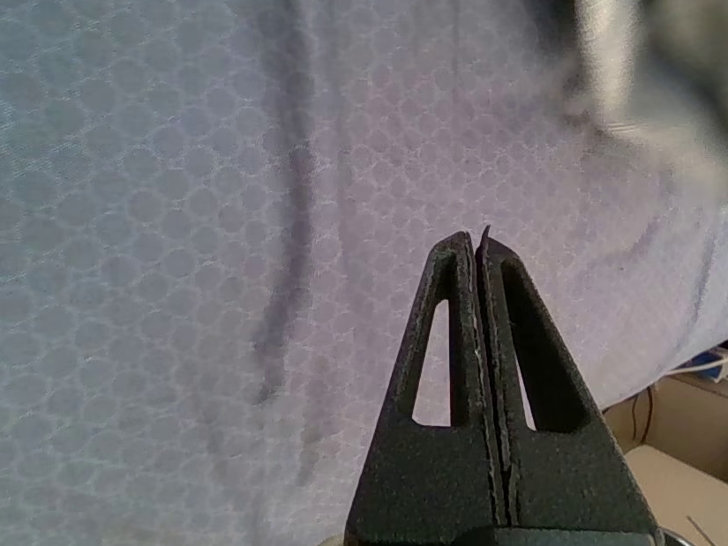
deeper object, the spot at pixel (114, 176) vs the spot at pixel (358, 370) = the spot at pixel (358, 370)
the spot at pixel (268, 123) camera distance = 154 mm
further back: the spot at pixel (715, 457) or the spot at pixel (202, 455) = the spot at pixel (715, 457)
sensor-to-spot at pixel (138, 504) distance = 158 mm
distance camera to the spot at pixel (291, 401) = 181 mm
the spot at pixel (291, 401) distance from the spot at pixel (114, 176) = 83 mm
